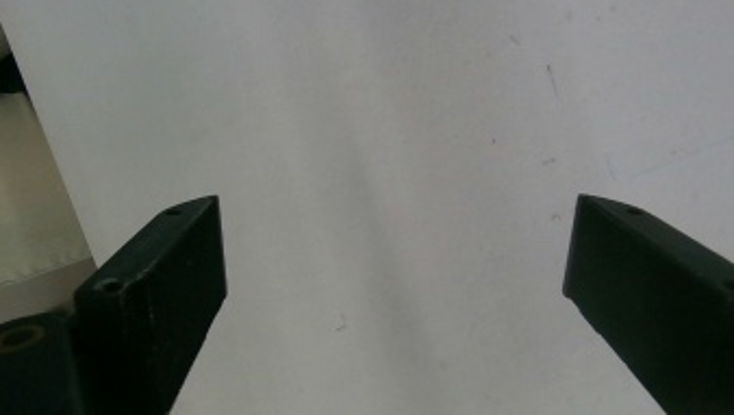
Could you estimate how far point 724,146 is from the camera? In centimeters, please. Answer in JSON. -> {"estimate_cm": 24.1}
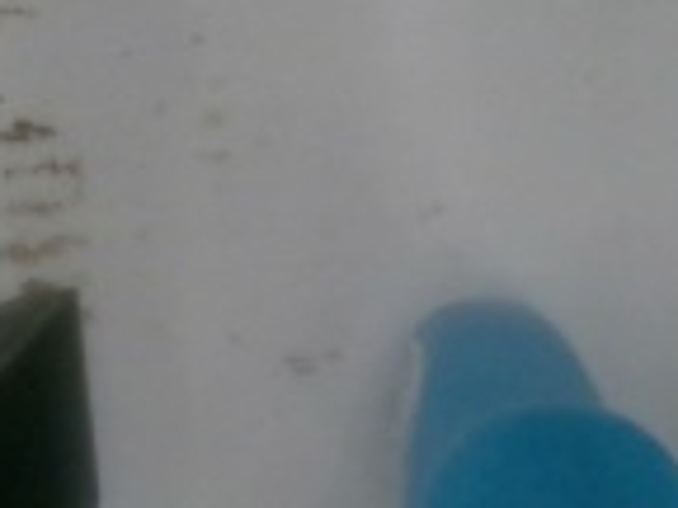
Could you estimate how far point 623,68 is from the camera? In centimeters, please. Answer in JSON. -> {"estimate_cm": 28.9}
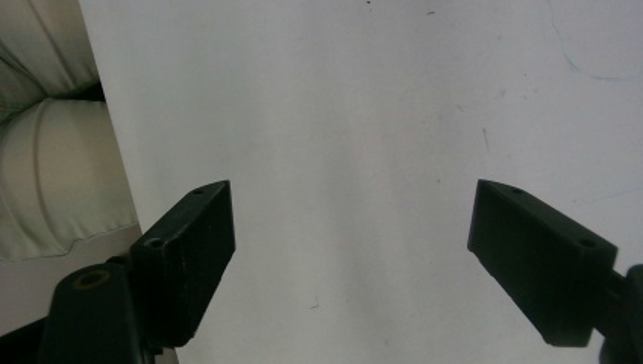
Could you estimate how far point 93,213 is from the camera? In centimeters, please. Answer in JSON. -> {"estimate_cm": 34.8}
